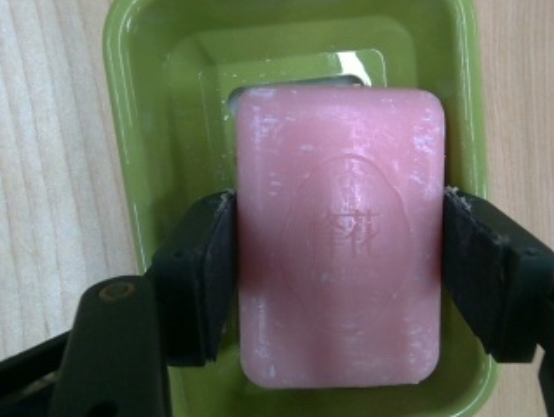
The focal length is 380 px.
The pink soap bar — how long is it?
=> 2.5 inches
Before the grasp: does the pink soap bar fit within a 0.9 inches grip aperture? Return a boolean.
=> false
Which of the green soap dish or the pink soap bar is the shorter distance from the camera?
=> the pink soap bar
